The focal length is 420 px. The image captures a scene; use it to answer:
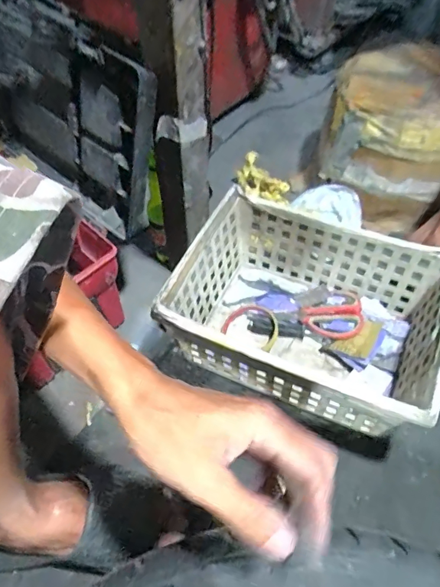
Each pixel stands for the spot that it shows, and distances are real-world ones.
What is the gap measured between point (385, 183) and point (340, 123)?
12.2 cm

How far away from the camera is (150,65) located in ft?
1.568

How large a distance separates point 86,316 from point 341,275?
0.450 meters

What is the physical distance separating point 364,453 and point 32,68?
2.213 feet

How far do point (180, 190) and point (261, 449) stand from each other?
1.354 ft

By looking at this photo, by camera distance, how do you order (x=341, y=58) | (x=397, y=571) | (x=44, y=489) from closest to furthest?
(x=397, y=571)
(x=44, y=489)
(x=341, y=58)

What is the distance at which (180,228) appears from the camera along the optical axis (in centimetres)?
64.6

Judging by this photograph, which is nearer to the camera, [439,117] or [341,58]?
[439,117]

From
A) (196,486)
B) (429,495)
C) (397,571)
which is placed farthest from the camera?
(429,495)

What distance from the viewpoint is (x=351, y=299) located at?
25.25 inches

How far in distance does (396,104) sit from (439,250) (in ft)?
0.852

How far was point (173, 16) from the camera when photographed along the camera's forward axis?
1.370ft

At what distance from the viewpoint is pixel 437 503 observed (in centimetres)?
49.3

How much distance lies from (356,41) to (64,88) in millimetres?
780

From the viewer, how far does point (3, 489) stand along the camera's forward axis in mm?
368

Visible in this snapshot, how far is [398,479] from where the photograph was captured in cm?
51.1

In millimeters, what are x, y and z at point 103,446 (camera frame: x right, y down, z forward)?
(-156, 206, 556)

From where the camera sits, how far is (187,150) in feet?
1.784

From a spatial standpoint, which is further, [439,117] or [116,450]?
[439,117]

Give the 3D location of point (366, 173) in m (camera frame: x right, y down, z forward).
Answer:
(0.242, -0.197, 0.708)

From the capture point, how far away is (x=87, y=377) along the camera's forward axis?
0.278 m

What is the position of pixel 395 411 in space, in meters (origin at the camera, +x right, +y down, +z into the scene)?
(0.180, 0.122, 0.424)

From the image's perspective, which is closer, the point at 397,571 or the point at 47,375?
the point at 397,571
